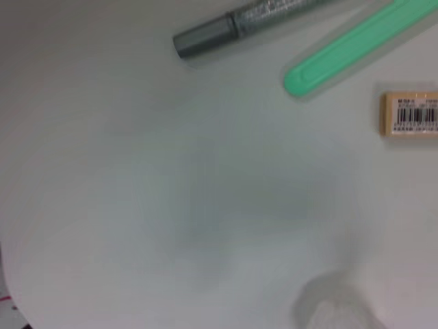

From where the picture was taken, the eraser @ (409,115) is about 0.213 meters away.
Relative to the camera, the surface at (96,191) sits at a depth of 0.235 meters.
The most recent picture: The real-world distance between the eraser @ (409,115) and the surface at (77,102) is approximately 0.176 meters.
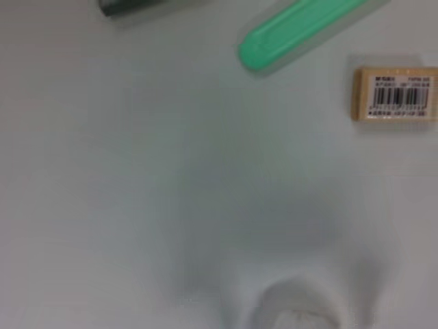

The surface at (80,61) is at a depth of 0.182 meters.
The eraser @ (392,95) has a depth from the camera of 0.187 meters.
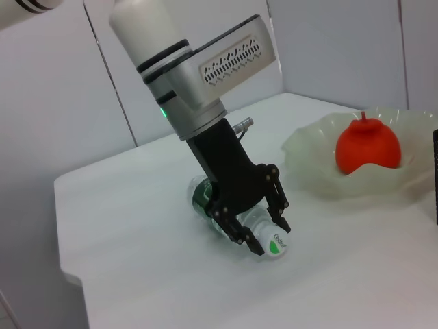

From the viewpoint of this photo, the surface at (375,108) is 0.656 meters away.
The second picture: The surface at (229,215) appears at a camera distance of 0.196 meters.
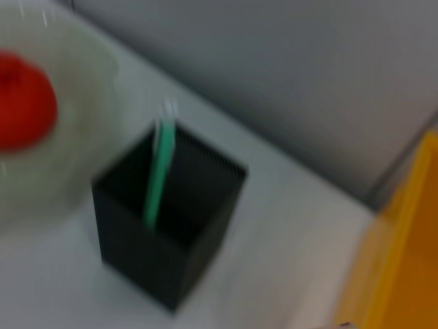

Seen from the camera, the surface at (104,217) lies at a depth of 0.267 meters.
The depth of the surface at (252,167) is 0.423 meters.
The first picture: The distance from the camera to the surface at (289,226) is 0.228 meters.
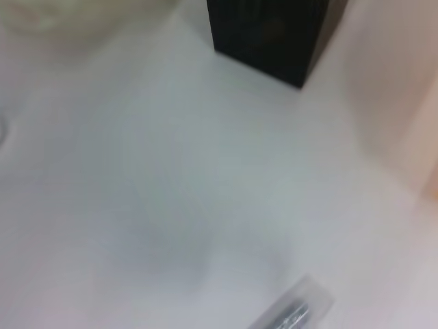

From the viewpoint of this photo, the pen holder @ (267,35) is 0.250 meters away.
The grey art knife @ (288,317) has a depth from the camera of 0.258 meters.
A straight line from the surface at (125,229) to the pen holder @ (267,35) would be 0.156 meters long.
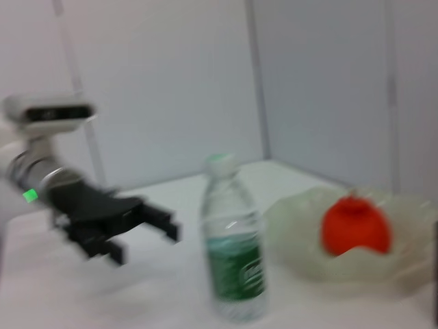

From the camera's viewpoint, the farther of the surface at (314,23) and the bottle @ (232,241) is the surface at (314,23).
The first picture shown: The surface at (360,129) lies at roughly 0.221 meters from the camera.
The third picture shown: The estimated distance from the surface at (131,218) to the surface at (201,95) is 0.342 meters.
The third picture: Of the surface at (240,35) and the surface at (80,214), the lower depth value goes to the surface at (240,35).
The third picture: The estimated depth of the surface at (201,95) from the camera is 0.371 meters.
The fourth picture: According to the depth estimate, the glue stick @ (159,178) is 0.287 meters from the camera.
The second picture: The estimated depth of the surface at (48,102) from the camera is 0.185 meters.
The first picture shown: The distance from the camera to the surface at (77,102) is 0.230 meters.
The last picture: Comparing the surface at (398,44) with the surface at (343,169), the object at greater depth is the surface at (343,169).
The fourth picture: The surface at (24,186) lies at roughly 0.365 meters from the camera.
